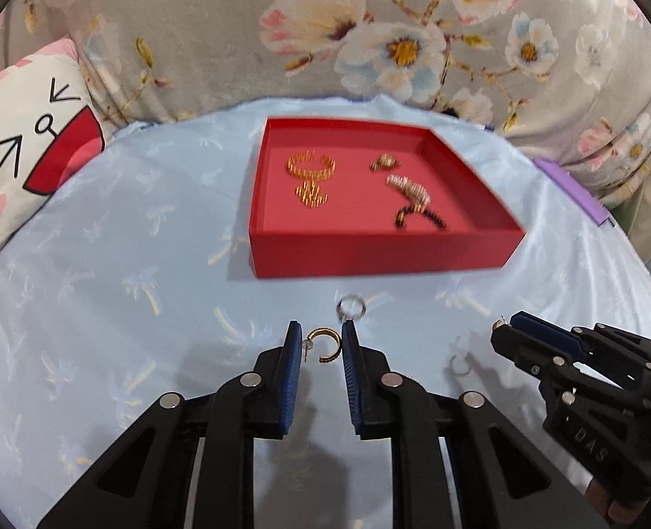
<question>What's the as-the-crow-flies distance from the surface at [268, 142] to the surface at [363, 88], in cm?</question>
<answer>26.8 centimeters.</answer>
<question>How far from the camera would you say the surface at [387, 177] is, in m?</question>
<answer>0.326 meters.</answer>
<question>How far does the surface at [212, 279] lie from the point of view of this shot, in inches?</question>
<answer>7.8 inches.</answer>
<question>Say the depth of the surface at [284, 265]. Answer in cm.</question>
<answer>19.3 centimeters.</answer>
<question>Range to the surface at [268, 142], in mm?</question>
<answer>325 millimeters.</answer>
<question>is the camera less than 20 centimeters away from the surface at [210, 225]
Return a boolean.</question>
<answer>False</answer>
